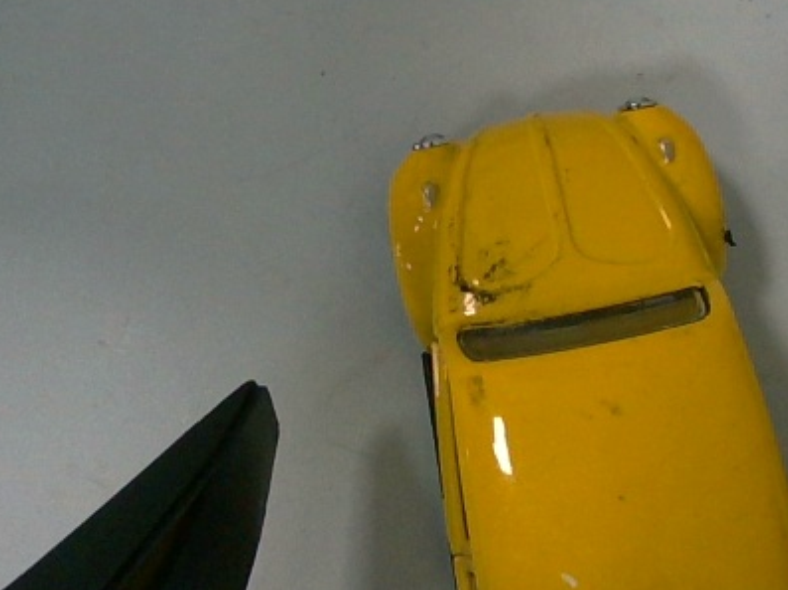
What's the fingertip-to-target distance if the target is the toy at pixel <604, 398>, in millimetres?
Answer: My estimate: 10mm.
